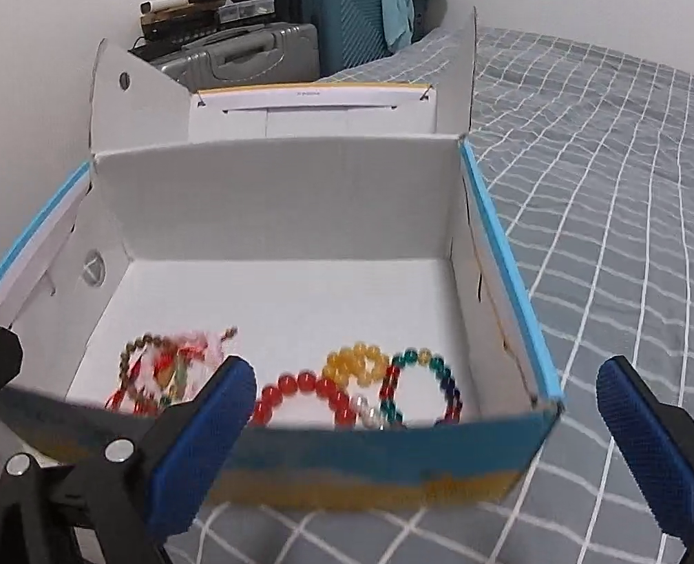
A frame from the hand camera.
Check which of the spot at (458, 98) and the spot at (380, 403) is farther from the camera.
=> The spot at (458, 98)
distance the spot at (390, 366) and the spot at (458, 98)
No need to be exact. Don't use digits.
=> Twenty-four centimetres
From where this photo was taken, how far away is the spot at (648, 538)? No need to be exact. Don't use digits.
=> Seventeen centimetres
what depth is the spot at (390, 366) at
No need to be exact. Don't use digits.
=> Twenty-nine centimetres
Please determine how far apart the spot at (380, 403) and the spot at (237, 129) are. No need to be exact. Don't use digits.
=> Forty-two centimetres
